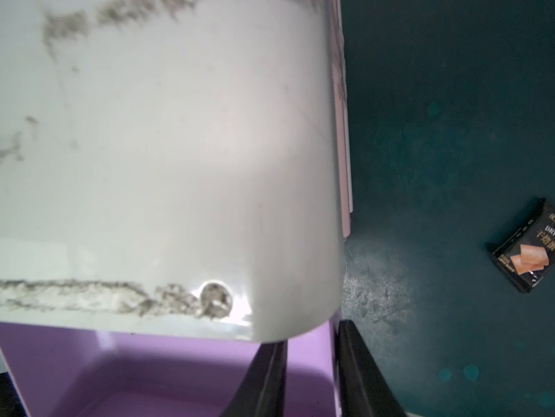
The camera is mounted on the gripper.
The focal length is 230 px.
what's the real distance point (514, 130) to point (138, 139)
A rough figure will do. Tell me briefly.
About 32 cm.
whether point (286, 218) is farther from the viewer than point (464, 240)
(yes/no)
No.
Estimate the camera's range to point (24, 275). A rough figure will do. Tell me briefly.
Approximately 8 cm.
